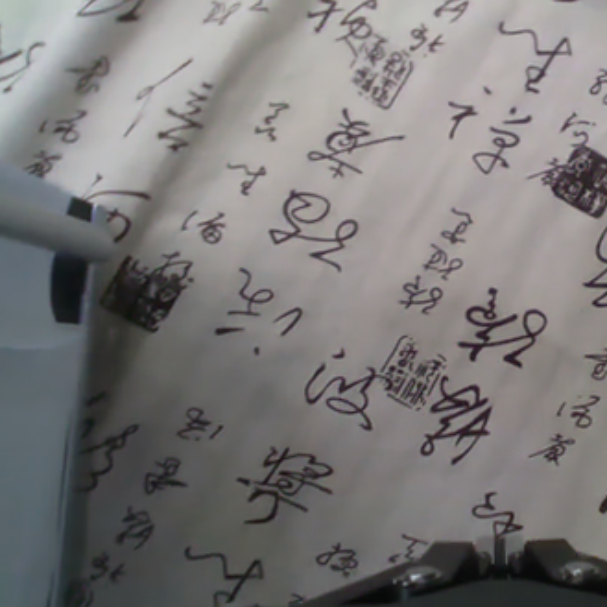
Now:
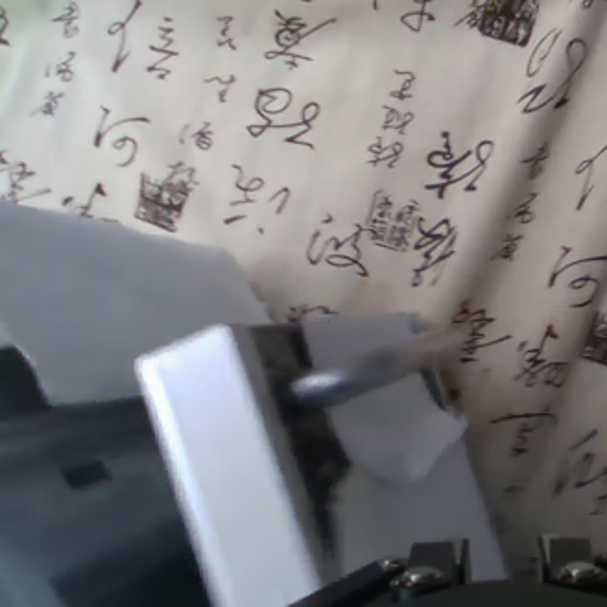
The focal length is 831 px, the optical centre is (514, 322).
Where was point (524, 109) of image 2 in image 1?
[79, 12]
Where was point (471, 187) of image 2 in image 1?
[9, 89]
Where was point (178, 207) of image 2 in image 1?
out of view
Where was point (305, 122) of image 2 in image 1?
out of view
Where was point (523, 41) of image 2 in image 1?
out of view
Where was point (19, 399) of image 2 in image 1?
out of view
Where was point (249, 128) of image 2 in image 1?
out of view
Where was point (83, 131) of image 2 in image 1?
out of view
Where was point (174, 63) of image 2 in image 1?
out of view
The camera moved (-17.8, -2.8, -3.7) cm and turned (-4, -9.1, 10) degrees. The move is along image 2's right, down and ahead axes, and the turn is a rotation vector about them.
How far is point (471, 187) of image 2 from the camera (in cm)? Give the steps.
Match in image 1: (9, 89)
Lens distortion: small
Without the rotation = (9, 89) rotated by (4, 9.1, -10) degrees = (133, 122)
Disparity in x = 133 − 471 = -338 px
Pixels from centre = 133 − 514 = -381 px
Depth = (focal length × move right − pixels from centre × move ahead) ÷ disparity = (831 × (-17.8) − (-381) × (-3.7)) ÷ (-338) = (-14791.8 − 1409.7) ÷ (-338) = -16201.5 ÷ (-338) = 47.9 cm
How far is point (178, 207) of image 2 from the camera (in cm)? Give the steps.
Match in image 1: out of view, so can't triangulate
Estimated depth ≈ 50.2 cm
